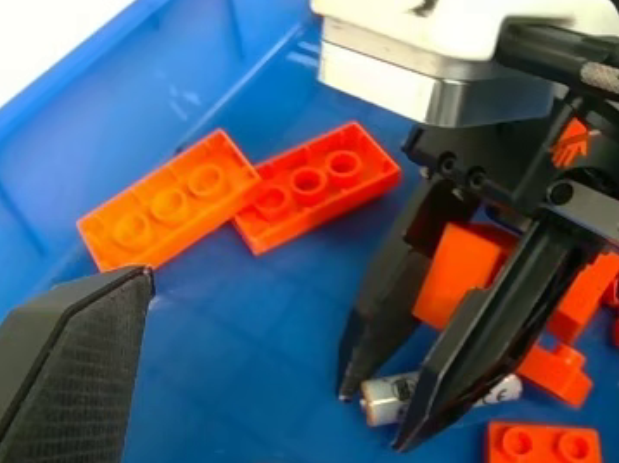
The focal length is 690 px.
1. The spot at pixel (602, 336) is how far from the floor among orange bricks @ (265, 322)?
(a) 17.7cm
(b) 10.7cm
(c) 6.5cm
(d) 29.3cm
(b)
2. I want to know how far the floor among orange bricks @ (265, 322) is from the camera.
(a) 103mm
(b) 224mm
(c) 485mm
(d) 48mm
(b)
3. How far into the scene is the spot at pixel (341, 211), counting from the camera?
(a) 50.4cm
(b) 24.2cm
(b)
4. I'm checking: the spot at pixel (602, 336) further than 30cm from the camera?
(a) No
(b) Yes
(a)
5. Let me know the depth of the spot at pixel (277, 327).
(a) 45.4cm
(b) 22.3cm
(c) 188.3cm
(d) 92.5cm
(b)
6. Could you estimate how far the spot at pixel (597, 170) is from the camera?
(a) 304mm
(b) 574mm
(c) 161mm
(c)
